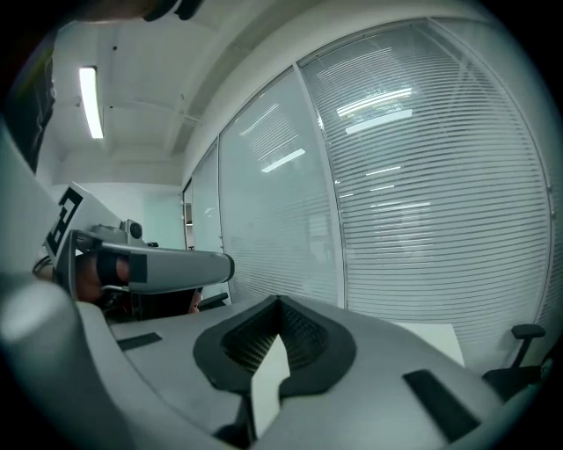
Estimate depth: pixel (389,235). approximately 16.3 inches
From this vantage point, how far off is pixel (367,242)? approximately 18.4 inches
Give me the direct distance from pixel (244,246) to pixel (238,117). approximately 47.6 inches
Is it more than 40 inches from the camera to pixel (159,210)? yes
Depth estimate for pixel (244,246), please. approximately 38.5 inches
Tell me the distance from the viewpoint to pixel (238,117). approximately 40.7 inches
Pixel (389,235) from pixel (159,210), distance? approximately 134.6 inches
